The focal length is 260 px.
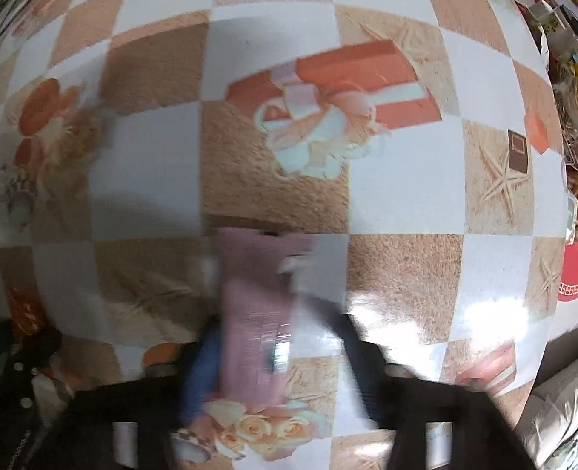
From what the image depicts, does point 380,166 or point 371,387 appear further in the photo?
point 380,166

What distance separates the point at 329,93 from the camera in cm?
13.0

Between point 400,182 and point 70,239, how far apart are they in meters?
0.216

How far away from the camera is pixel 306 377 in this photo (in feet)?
0.485

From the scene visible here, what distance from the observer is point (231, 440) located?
153 mm

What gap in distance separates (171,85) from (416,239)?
0.170 m

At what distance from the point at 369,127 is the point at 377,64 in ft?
0.146

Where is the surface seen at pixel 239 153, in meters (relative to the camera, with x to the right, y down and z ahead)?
(-0.026, -0.044, 0.133)

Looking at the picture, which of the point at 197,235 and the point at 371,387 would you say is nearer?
the point at 371,387

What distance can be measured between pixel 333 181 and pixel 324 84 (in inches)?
2.24

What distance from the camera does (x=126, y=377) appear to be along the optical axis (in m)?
0.147

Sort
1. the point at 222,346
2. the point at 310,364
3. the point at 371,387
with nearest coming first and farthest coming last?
the point at 371,387, the point at 222,346, the point at 310,364

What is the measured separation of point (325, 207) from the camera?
138mm

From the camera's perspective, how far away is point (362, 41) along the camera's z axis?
126 mm

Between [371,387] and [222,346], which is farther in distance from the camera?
[222,346]

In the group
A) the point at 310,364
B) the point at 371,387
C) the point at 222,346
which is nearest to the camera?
the point at 371,387

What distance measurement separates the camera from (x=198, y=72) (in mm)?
127

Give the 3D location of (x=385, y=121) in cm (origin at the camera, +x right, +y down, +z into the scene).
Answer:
(5.5, -6.5, 13.3)

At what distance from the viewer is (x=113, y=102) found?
4.99 inches

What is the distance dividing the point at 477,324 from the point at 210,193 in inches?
7.86

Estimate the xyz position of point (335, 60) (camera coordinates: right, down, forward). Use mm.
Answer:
(28, -103, 128)

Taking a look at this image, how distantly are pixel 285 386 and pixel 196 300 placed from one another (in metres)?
0.079

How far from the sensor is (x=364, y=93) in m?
0.131
